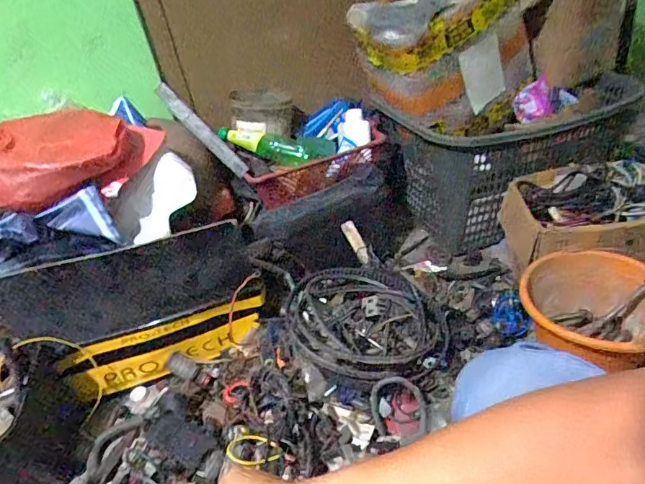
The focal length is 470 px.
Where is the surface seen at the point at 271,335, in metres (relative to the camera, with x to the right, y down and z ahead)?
(-0.105, 0.194, 0.985)

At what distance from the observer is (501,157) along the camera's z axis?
1034mm

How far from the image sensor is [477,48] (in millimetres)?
999

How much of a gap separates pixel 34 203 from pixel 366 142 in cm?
65.1

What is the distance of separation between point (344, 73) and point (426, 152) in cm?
29.2

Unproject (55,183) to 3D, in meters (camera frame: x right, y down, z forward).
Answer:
(-0.387, -0.085, 0.706)

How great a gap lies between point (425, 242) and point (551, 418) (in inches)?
35.90

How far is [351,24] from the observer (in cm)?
96.4

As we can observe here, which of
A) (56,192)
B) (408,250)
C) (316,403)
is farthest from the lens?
(408,250)

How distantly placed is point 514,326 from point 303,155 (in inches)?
22.61

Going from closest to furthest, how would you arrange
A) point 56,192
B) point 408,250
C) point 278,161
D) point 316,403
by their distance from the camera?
1. point 56,192
2. point 316,403
3. point 278,161
4. point 408,250

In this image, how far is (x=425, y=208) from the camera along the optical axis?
3.828 ft

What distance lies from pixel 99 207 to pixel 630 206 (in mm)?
1012

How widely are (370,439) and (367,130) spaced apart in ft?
2.13

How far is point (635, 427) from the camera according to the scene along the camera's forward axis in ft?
0.88

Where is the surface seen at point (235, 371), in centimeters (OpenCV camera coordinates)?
(-17.4, 26.0, 95.3)

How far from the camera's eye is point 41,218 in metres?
0.73

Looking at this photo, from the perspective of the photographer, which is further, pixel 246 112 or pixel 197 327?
pixel 246 112

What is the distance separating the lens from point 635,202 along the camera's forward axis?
3.121 ft

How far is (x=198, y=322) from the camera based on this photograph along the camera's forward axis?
0.94m

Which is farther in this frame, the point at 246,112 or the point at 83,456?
the point at 246,112

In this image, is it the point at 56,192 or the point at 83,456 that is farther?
the point at 83,456

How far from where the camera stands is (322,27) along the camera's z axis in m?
1.04
